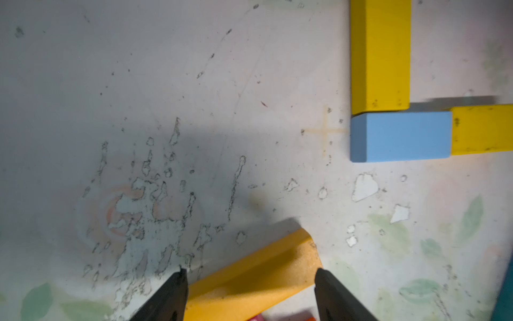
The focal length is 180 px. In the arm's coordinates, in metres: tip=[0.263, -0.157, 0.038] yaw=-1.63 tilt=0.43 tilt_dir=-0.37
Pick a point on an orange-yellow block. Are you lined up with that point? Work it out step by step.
Orange-yellow block: at (258, 277)
Where the gripper would land: (246, 247)
Offset right in the picture ~ 0.006 m
Offset up in the picture ~ -0.014 m
Picture right, in the arm's axes = (cos(yaw), sin(yaw)) = (cos(-1.63), sin(-1.63)) = (-0.059, -0.998)
Picture up, in the arm's axes = (-sin(yaw), cos(yaw)) = (0.998, -0.059)
Move = offset right * picture right + offset up * picture up = 0.006 * (-0.059, -0.998) + (-0.014) * (0.998, -0.059) = (-0.014, -0.005) m
Target = tip + move = (0.263, -0.157) + (-0.014, -0.005) = (0.249, -0.162) m
Length of the move = sqrt((-0.014)**2 + (-0.005)**2) = 0.015 m
Lined up (within 0.02 m)? 0.015 < 0.02, so yes
